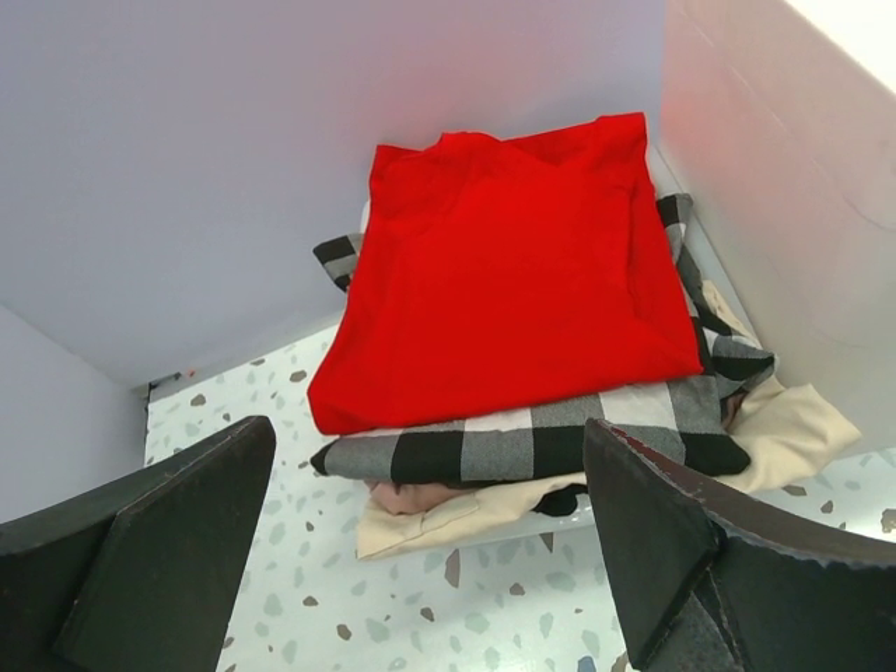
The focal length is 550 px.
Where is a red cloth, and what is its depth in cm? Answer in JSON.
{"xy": [514, 283], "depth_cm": 38.9}
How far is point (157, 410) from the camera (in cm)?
58.4
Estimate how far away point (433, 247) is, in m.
0.455
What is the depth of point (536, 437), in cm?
29.9
